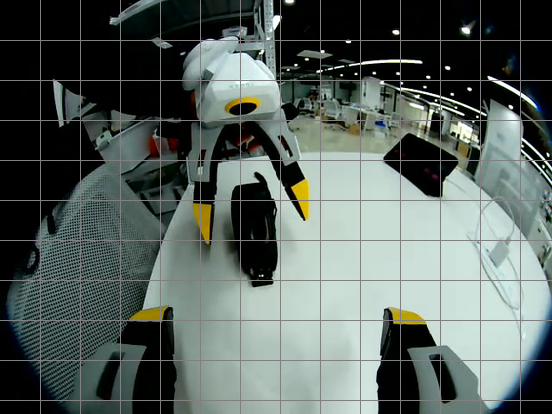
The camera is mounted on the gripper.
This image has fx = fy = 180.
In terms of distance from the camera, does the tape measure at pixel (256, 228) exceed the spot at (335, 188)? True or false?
False.
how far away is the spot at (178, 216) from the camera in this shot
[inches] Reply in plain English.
The camera depth at the spot at (178, 216) is 12.0 inches.
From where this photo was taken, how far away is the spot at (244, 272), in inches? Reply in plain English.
The spot at (244, 272) sits 8.4 inches from the camera.
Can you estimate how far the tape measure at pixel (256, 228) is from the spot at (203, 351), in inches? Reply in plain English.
The spot at (203, 351) and the tape measure at pixel (256, 228) sit about 5.5 inches from each other.
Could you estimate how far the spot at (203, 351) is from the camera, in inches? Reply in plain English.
In this image, the depth of the spot at (203, 351) is roughly 5.3 inches.
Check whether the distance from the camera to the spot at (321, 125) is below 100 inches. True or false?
False.
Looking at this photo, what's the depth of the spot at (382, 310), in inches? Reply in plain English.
The spot at (382, 310) sits 6.3 inches from the camera.
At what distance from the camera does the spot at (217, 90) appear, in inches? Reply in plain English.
The distance between the lens and the spot at (217, 90) is 4.0 inches.
